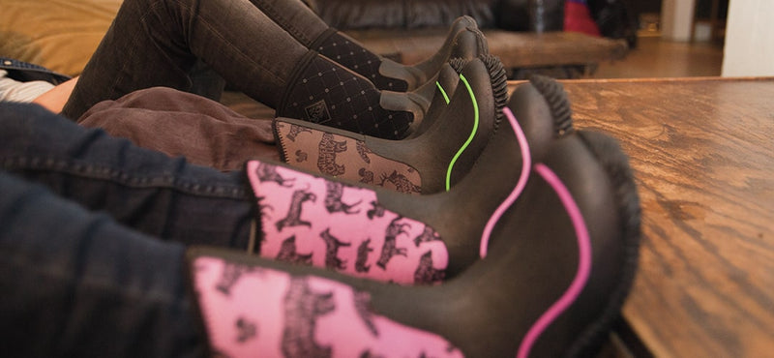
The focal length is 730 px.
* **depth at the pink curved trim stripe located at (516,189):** 0.673m
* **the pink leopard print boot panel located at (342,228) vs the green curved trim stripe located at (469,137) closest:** The pink leopard print boot panel
